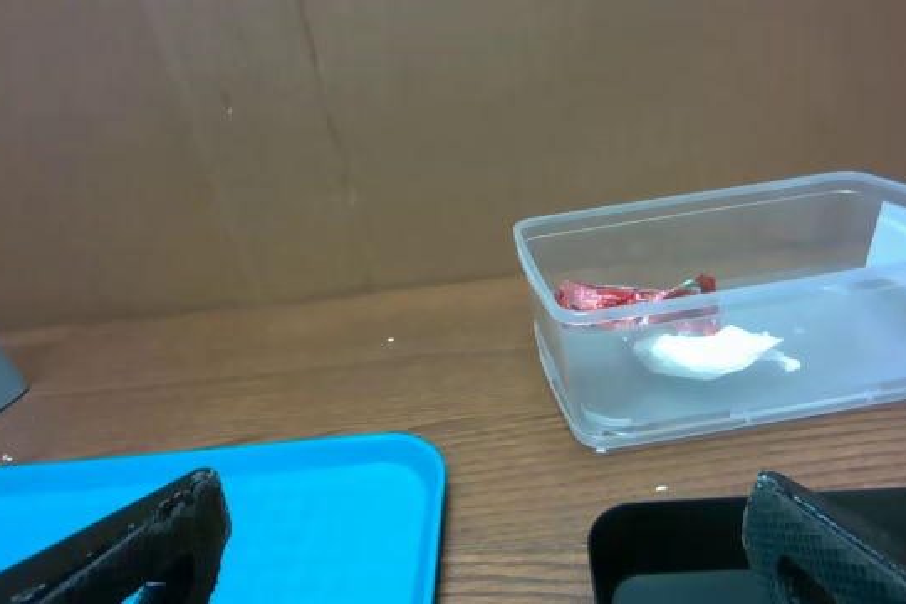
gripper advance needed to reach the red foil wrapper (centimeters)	28.8
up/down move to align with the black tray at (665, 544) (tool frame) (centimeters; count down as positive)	14.8
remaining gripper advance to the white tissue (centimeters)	21.9
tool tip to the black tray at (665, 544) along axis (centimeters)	12.1
